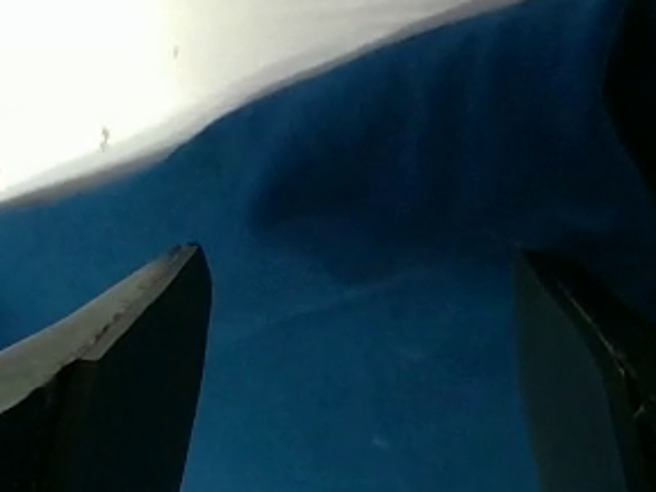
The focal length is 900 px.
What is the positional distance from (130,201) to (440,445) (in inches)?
3.21

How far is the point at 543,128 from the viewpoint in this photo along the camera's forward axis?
12.8cm

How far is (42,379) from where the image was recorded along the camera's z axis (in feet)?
0.30

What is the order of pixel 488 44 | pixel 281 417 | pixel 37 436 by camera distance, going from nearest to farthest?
pixel 37 436
pixel 488 44
pixel 281 417

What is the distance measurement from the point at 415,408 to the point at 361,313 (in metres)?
0.03

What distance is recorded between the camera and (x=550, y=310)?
119 mm

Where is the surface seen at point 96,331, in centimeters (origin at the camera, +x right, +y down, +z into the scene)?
(-2.6, 0.9, 10.6)

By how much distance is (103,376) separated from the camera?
0.10 m

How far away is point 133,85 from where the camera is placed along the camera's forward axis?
187mm

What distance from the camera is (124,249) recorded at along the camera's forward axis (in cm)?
20.1

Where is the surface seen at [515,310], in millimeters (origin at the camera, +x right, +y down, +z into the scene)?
(32, 11, 153)

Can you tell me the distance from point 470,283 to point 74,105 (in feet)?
0.33

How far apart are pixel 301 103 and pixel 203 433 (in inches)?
3.77

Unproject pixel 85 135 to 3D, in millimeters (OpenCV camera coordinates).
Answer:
(-54, -25, 205)

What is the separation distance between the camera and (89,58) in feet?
0.62

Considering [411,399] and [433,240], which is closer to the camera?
[433,240]

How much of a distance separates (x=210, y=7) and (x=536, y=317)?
81mm

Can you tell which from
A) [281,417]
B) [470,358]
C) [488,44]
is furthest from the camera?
[281,417]

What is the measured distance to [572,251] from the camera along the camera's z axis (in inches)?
5.48

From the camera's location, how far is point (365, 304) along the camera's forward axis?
16.9cm

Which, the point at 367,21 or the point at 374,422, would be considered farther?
the point at 374,422

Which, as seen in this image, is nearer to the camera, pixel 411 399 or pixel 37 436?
pixel 37 436
